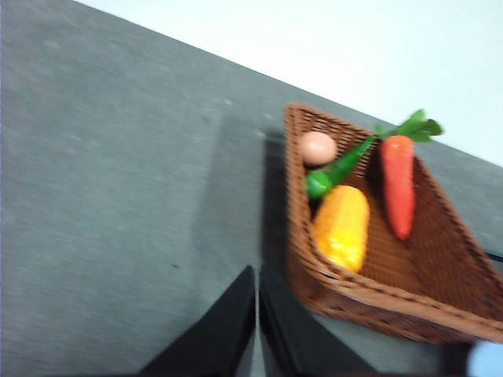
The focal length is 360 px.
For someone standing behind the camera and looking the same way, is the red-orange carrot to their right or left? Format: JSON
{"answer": "right"}
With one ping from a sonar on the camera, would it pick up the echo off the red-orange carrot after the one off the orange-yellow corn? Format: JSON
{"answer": "yes"}
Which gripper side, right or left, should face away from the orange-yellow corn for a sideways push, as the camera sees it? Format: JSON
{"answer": "left"}
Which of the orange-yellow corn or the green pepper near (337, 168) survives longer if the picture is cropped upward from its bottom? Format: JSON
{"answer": "the green pepper"}
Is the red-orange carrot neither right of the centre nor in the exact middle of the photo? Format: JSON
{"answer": "no"}
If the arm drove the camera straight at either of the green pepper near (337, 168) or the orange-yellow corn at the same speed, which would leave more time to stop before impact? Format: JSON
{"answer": "the green pepper"}
